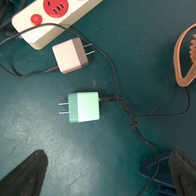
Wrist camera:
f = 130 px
The width across the pink plug at (70, 56) works out to 4.4cm.
The depth at the green plug at (83, 106) is 19.6cm.
Measured from the camera, the pink plug at (70, 56) is 19.7cm away.
